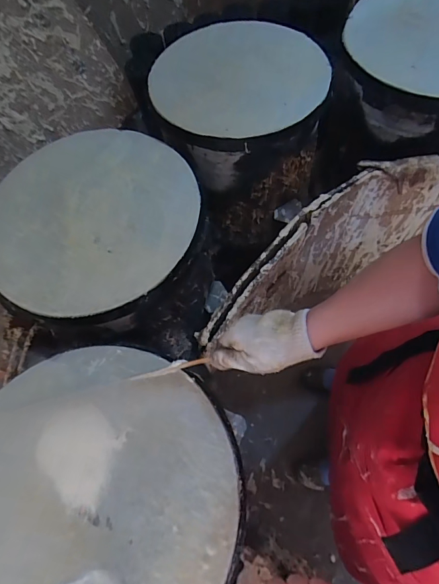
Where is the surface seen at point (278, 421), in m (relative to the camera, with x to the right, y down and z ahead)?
(0.208, 0.453, 1.351)

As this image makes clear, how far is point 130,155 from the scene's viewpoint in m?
0.701

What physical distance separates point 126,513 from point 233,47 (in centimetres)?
92.3

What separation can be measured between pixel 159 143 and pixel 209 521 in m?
0.626

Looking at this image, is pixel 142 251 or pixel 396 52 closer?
pixel 142 251

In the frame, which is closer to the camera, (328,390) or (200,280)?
(200,280)

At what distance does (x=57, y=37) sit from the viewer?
1.113 meters

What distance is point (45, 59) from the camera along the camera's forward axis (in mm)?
1129

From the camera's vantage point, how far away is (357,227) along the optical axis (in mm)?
985

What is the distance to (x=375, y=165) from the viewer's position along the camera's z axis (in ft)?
2.502

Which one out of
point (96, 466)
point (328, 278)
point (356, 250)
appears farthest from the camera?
point (328, 278)

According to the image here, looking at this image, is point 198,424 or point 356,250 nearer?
point 198,424

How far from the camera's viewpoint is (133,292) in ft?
1.989

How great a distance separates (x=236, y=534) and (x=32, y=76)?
131.1cm

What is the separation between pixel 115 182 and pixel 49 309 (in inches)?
9.75

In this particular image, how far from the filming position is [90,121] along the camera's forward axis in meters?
1.253

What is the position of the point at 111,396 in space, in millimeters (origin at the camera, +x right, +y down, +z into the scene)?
(-148, 143, 533)

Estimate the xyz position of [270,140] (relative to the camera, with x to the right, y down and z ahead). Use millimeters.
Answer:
(102, -302, 724)

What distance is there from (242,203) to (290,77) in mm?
307

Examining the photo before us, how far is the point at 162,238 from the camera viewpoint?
634 mm

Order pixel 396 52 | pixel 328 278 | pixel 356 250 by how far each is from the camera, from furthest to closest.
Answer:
pixel 328 278, pixel 356 250, pixel 396 52

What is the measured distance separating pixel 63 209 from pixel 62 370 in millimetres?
282

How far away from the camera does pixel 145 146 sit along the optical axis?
71.1 cm
